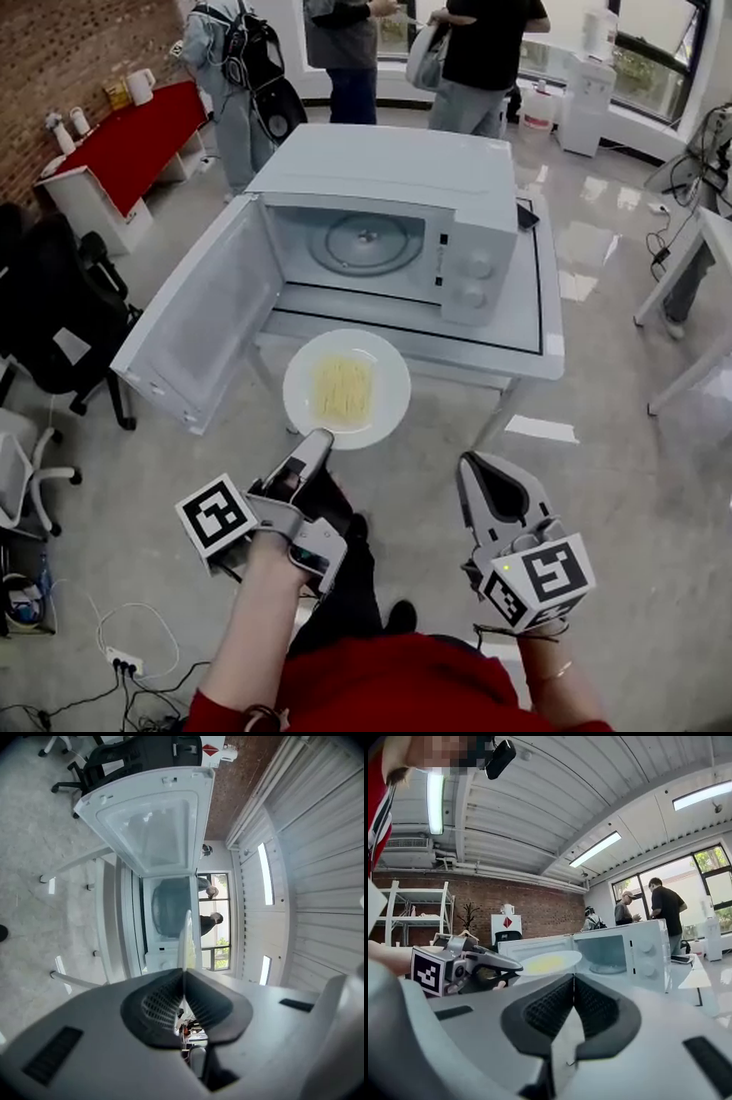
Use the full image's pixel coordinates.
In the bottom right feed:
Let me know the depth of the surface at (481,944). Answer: 2.01 meters.
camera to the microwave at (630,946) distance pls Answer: 0.29 meters.
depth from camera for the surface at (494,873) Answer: 2.14 meters.
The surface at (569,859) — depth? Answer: 2.33 meters.
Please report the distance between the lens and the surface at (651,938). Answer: 0.23 meters.
